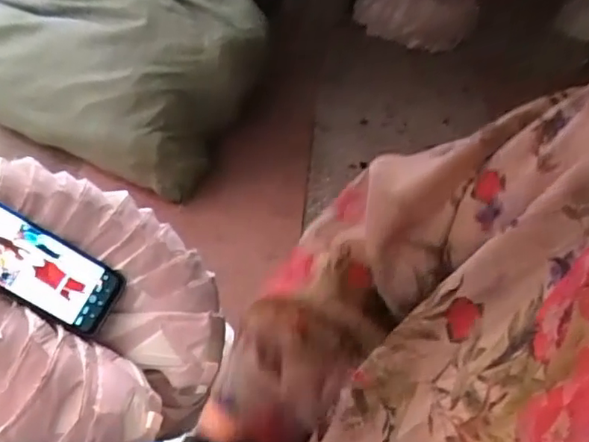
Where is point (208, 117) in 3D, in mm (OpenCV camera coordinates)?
(-187, -223, 1264)

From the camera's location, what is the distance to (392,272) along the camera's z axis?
1.045ft

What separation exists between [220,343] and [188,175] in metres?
0.637

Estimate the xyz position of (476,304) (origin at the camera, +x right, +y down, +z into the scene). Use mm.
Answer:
(82, 38, 269)

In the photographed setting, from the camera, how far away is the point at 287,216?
52.49 inches

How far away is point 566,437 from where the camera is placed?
20.0 cm

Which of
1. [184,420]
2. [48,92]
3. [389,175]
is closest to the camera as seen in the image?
[389,175]

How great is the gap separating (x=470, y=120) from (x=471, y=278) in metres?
1.521

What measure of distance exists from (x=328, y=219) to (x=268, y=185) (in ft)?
3.509

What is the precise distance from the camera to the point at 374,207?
318 mm

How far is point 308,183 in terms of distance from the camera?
1432mm

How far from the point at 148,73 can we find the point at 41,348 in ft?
2.464

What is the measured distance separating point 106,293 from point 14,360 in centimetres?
12.3

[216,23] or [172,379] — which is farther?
[216,23]

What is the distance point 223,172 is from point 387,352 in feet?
3.612

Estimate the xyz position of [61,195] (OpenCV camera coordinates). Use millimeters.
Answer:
(-255, -28, 623)

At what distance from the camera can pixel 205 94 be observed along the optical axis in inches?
48.30

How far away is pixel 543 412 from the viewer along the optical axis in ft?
0.702

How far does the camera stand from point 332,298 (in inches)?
12.64

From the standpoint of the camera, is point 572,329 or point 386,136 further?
point 386,136

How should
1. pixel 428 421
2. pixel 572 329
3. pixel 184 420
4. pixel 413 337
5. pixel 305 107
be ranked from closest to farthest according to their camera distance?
pixel 572 329 < pixel 428 421 < pixel 413 337 < pixel 184 420 < pixel 305 107

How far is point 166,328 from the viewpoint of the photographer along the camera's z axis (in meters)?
0.630

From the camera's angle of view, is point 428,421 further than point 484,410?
Yes
